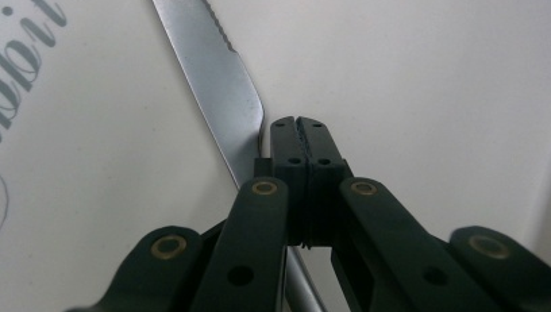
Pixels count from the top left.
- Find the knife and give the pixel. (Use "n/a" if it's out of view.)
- (x=219, y=79)
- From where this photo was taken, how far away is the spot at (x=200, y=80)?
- About 0.104 m from the camera.
